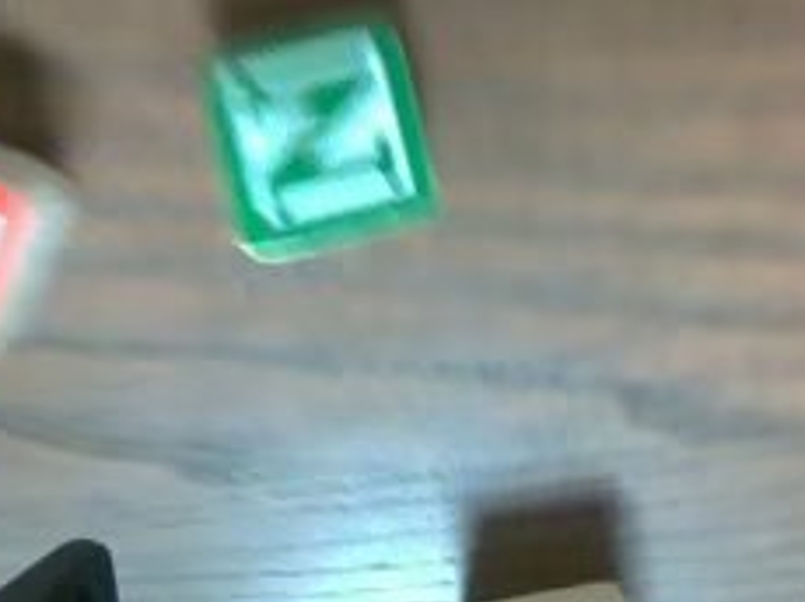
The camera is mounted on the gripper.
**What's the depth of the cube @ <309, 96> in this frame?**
16.5 centimeters.

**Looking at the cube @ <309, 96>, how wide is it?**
2.9 centimeters.

